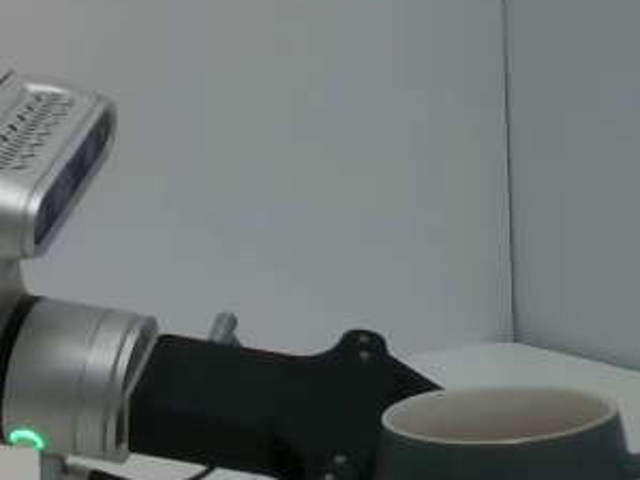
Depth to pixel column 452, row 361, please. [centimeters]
Around 99.9 cm.
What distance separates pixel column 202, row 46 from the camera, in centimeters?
Its depth is about 91.2 cm.
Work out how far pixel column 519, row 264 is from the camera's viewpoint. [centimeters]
That's 103.8 cm.
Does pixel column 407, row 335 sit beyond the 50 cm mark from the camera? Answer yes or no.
yes
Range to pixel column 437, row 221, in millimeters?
About 1022 mm.
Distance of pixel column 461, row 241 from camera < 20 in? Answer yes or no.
no
